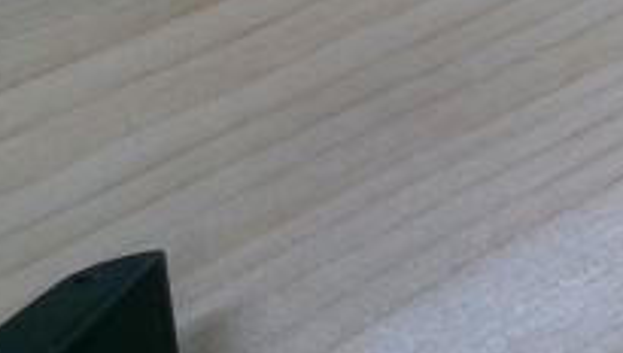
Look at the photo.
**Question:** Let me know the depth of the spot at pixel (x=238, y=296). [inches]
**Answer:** It's about 5.1 in away.

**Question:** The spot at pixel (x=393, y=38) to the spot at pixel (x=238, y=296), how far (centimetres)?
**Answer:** Around 7.2 cm.

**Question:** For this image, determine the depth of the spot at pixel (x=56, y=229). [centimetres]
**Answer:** Approximately 14.6 cm.

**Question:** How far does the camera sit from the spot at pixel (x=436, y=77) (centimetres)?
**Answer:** That's 15.2 cm.

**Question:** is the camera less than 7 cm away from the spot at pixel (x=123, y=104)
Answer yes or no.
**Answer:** No.

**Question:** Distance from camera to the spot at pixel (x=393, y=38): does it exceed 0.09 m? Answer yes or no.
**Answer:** Yes.

